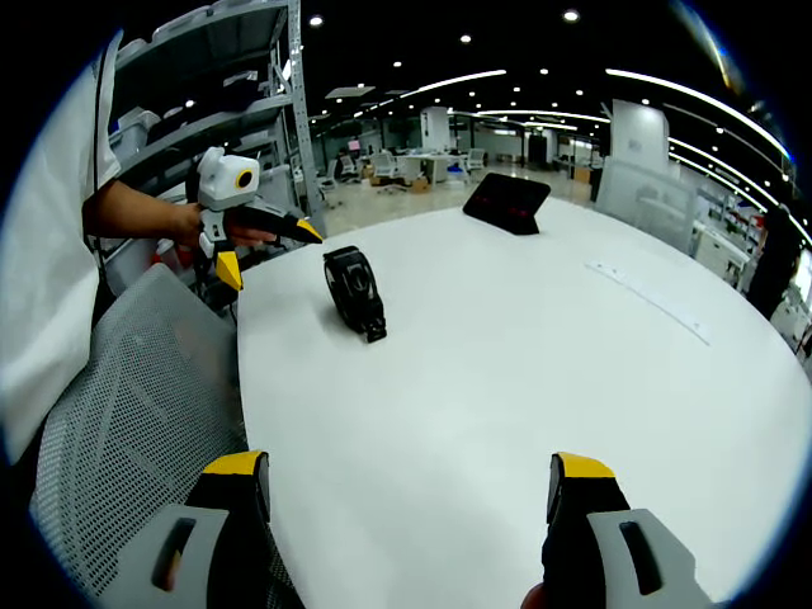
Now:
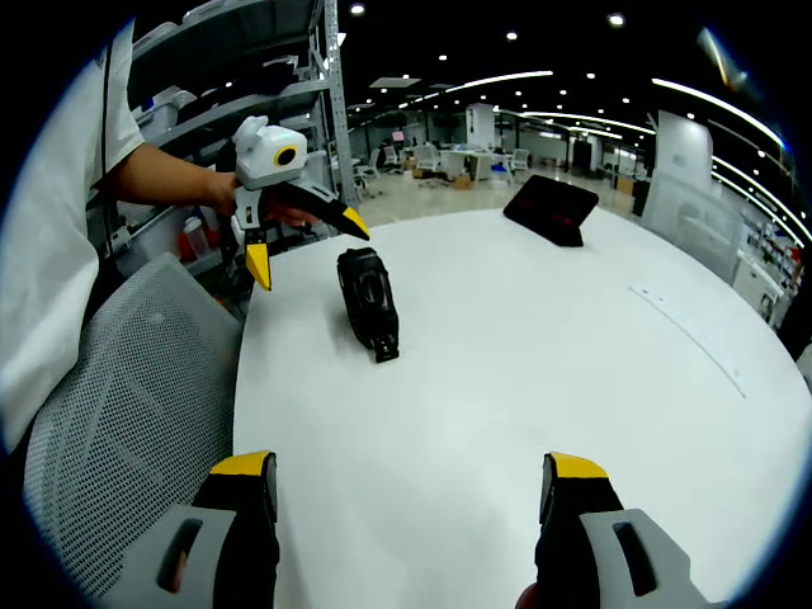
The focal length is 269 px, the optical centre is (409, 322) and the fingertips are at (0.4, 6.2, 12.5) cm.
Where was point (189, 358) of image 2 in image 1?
[192, 357]
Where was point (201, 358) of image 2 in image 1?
[202, 357]
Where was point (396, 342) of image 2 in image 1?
[383, 323]
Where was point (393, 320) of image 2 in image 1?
[379, 305]
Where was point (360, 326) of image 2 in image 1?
[350, 312]
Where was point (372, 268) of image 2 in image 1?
[357, 262]
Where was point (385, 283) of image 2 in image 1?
[369, 274]
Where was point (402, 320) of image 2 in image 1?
[385, 307]
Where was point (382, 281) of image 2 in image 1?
[367, 272]
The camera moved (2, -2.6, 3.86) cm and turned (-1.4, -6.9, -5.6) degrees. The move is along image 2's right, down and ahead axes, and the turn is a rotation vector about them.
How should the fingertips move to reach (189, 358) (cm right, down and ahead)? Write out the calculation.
Same point in image 1: (192, 357)
Lens distortion: too large to triangulate
Depth by eye ≈ 21.4 cm
Right of the camera ≈ -23.5 cm
Down from the camera ≈ 3.8 cm
From the fingertips = (right, down, depth) - fingertips = (-23.5, 3.8, 21.4) - (0.4, 6.2, 12.5) = (-23.9, -2.4, 8.9) cm
Between the fingers? no
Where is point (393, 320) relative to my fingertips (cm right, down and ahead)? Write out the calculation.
Same point in image 1: (379, 305)
Lens distortion: small
With the camera's turn undone = (379, 305) rotated by (1.4, 6.9, 5.6) degrees = (414, 297)
Shift in y = 297 - 320 = -23 px
Pixels from centre = 297 - 322 = -25 px
Depth = (focal length × move down - pixels from centre × move ahead) / shift = (269 × (-2.6) - (-25) × 3.86) / (-23) = (-699.4 - (-96.5)) / (-23) = -602.9 / (-23) = 26.2 cm
Right of the camera = (x - centre x) × depth / focal length = (393 - 409) × 26.2 / 269 = -1.6 cm
Down from the camera = (y - centre y) × depth / focal length = (320 - 322) × 26.2 / 269 = -0.2 cm
From the fingertips = (right, down, depth) - fingertips = (-1.6, -0.2, 26.2) - (0.4, 6.2, 12.5) = (-2.0, -6.4, 13.7) cm
Between the fingers? no
